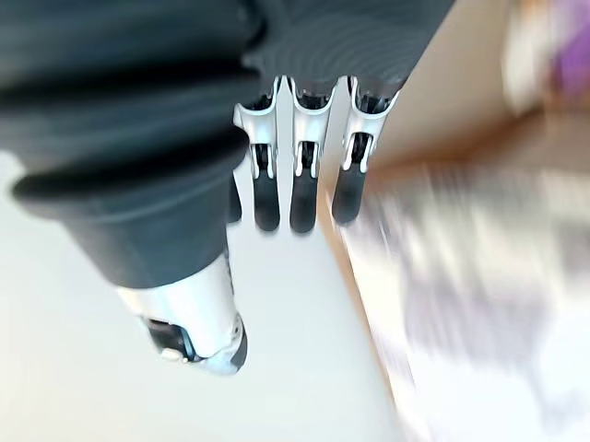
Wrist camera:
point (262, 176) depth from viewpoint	5.9 inches.
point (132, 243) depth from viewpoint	2.6 inches.
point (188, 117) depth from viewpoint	2.1 inches.
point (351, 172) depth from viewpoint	5.8 inches.
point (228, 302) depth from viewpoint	4.4 inches.
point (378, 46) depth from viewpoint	2.5 inches.
